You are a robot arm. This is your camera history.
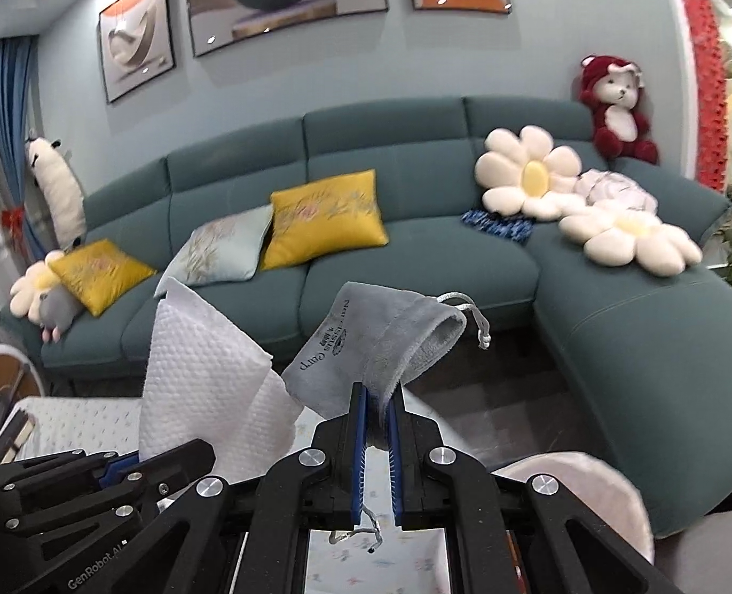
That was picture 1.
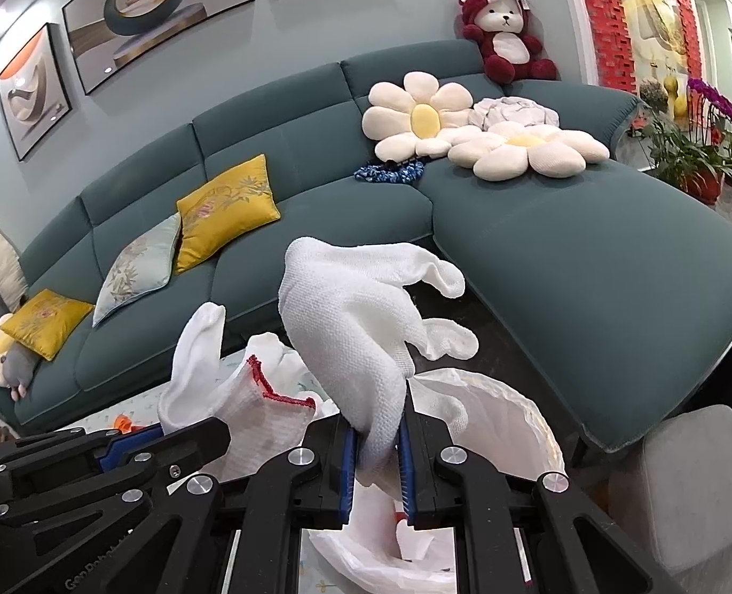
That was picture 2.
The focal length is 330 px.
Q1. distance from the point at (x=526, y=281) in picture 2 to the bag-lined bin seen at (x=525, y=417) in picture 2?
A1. about 329mm

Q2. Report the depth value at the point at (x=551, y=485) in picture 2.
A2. about 59mm

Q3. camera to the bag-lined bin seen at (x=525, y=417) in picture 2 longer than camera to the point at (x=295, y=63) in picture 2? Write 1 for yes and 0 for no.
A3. 0

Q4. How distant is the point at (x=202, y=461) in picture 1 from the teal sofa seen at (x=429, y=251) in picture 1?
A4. about 916mm

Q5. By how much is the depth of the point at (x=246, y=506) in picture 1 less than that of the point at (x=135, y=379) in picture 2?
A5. 842mm

